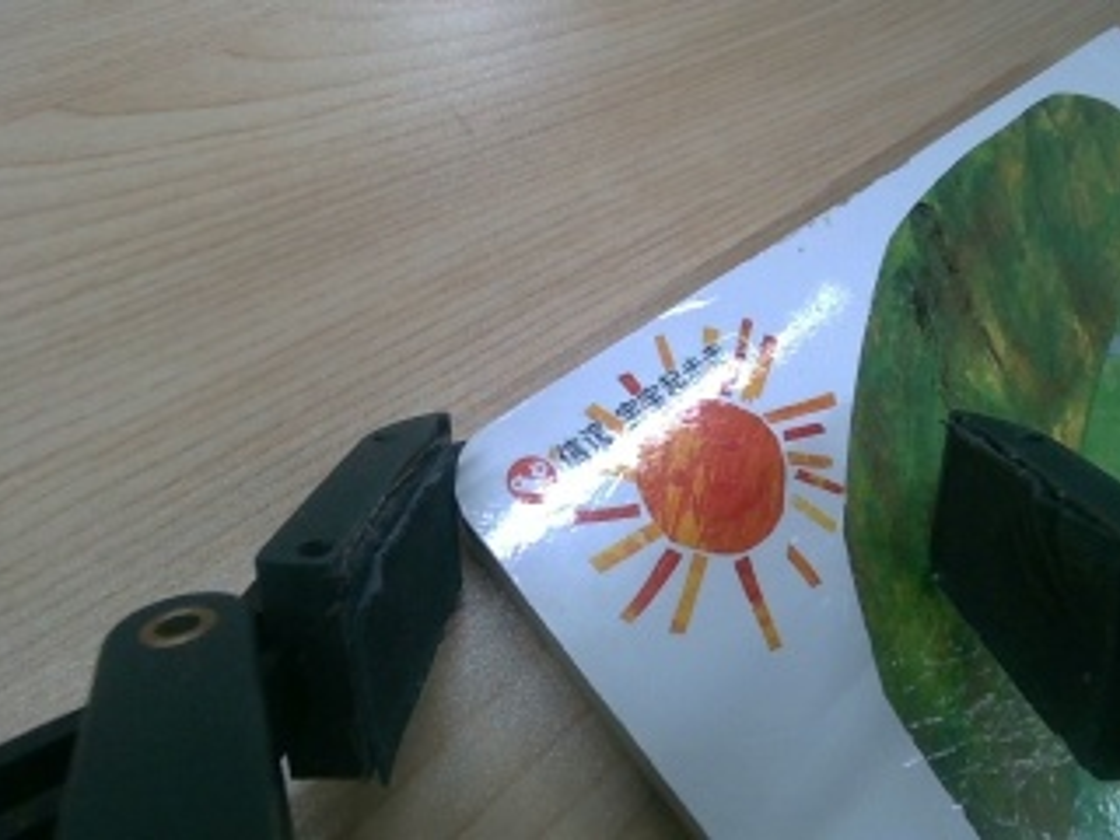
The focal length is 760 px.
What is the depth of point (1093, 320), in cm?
13.2
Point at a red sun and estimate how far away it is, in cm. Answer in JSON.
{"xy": [712, 470], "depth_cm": 10.1}
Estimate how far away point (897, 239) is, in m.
0.136
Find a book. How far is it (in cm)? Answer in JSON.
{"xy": [1083, 281], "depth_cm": 13.8}
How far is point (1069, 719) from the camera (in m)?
0.072
